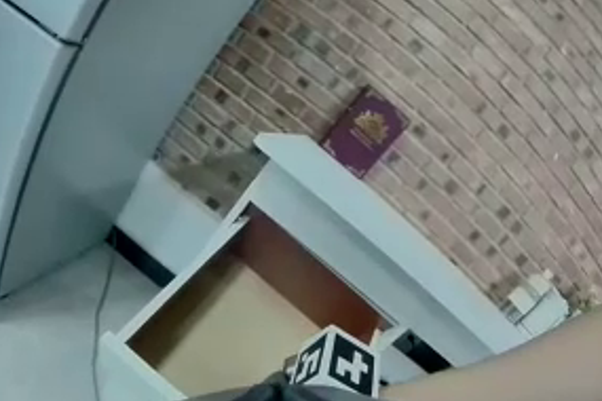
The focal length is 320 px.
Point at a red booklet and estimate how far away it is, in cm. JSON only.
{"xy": [364, 129], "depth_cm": 84.0}
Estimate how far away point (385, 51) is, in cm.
80.2
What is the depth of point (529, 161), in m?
0.808
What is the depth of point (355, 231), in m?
0.405
